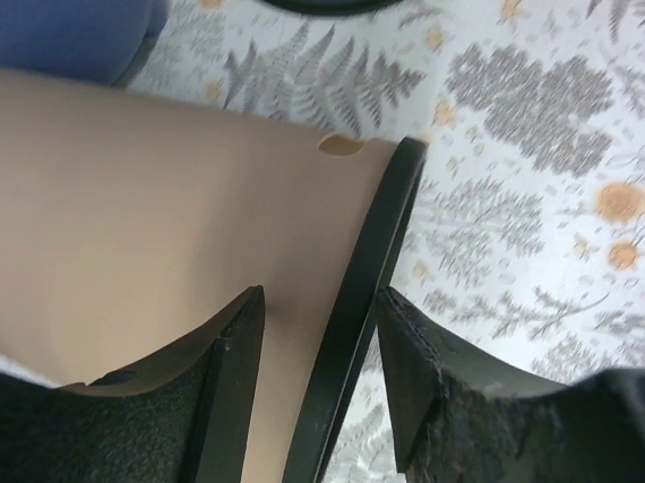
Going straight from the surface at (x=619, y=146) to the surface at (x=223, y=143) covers 296 mm.
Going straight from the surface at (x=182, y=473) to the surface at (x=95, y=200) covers 140 mm.
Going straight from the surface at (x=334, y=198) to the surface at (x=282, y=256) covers 26 mm.
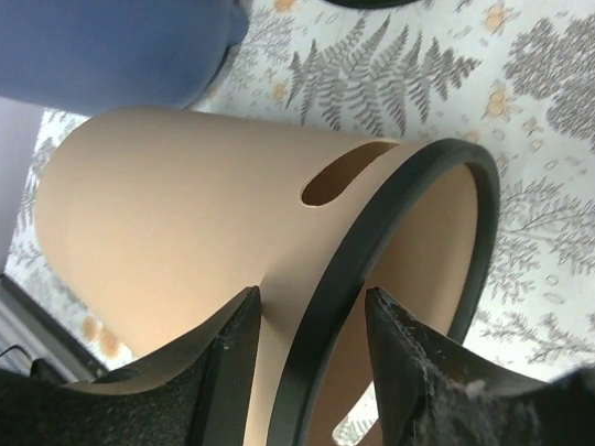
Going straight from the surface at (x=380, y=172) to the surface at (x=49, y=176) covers 222 mm.
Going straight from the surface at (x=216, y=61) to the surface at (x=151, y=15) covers 81 mm.
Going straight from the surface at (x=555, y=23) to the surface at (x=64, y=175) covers 318 mm.
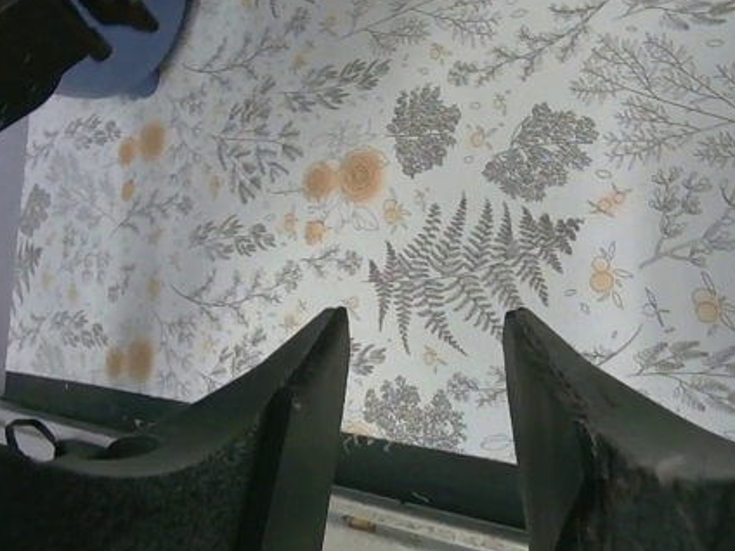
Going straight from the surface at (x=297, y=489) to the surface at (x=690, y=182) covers 315 mm.
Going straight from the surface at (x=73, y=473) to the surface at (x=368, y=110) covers 460 mm.
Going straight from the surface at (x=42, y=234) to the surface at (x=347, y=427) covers 469 mm.
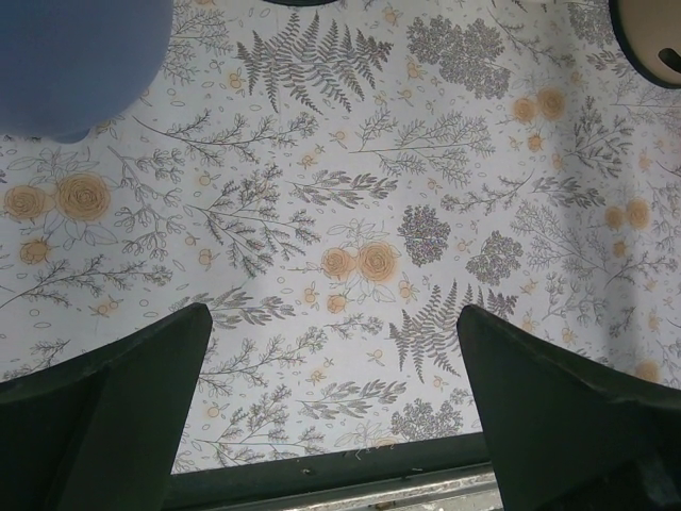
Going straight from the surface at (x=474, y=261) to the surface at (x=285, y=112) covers 245 mm.
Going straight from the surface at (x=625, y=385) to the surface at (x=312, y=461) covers 374 mm.
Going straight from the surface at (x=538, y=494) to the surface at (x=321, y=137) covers 355 mm.
